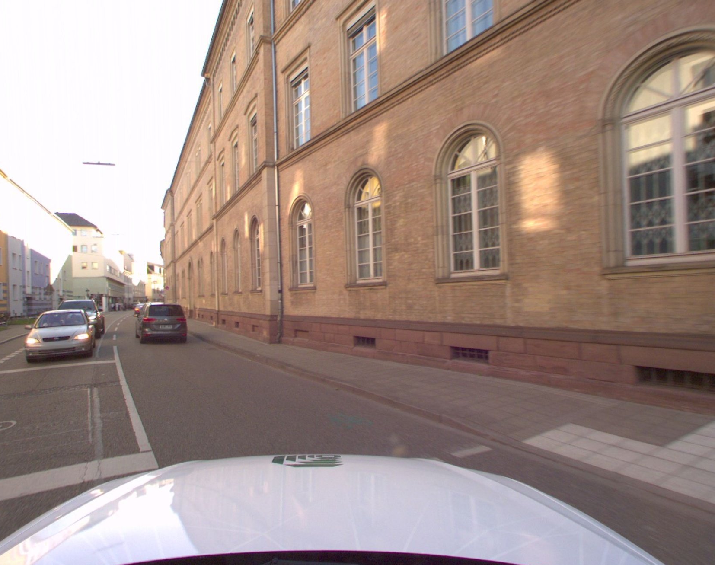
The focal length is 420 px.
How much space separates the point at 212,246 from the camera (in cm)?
2496

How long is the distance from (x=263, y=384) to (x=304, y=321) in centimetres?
488

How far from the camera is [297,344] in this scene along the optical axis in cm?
1286

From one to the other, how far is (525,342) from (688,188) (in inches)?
114

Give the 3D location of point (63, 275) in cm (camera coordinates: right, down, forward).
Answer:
(-4031, -104, 5237)

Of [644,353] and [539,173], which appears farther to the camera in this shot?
[539,173]

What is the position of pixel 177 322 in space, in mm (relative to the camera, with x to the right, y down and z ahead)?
(-6838, 1496, 14962)

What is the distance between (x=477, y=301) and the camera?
807 cm

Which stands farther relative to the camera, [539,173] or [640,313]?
[539,173]

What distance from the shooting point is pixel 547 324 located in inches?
279

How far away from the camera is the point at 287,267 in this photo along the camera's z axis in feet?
44.7

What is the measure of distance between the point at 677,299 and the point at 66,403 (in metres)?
8.70

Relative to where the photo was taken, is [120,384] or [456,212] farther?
[456,212]

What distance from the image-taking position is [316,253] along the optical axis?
40.0 feet

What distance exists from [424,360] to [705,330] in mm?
4362

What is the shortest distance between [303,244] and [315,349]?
3643mm

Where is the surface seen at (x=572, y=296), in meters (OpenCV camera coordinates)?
(3.15, 0.22, 6.82)

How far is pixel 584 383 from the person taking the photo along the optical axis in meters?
6.53

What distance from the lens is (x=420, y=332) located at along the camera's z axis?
29.6 feet

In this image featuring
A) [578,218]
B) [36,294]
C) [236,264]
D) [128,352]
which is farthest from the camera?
[36,294]

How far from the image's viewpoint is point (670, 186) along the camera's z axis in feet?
20.0

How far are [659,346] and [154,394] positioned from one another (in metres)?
7.36

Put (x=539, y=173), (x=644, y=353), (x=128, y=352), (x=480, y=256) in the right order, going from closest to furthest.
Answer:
(x=644, y=353)
(x=539, y=173)
(x=480, y=256)
(x=128, y=352)
